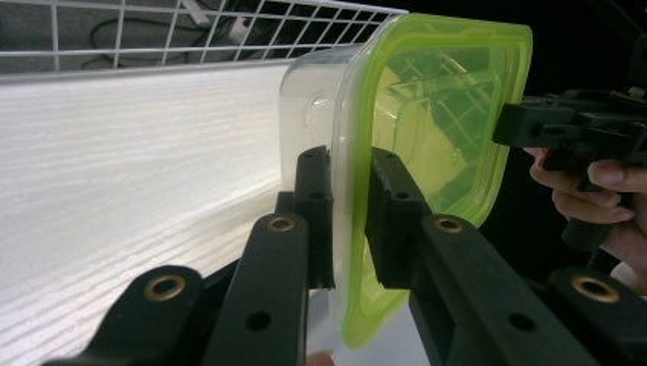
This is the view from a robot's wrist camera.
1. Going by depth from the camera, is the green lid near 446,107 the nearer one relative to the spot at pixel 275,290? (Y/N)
N.
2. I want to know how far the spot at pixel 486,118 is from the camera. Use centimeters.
19.4 cm.
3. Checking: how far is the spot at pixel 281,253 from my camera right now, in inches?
2.6 in.
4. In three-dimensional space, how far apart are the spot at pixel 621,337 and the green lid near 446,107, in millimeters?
147 mm.
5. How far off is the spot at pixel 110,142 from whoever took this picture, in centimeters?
15.2 cm.
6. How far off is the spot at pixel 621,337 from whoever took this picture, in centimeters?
5.0 cm.
